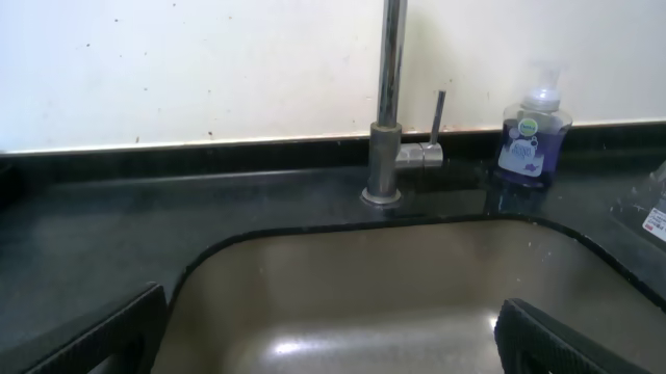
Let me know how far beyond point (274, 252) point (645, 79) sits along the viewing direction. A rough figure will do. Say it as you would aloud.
Thirteen centimetres.
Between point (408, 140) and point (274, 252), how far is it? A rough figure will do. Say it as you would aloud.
Twenty-six centimetres.
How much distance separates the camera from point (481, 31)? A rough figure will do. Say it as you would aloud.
Forty-seven centimetres.
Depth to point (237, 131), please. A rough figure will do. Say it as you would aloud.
Forty-eight centimetres.
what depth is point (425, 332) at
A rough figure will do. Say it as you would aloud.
Forty-five centimetres.
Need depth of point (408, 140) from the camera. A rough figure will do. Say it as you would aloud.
Fifty-one centimetres.
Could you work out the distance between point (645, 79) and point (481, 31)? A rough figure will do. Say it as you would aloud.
Thirty centimetres.
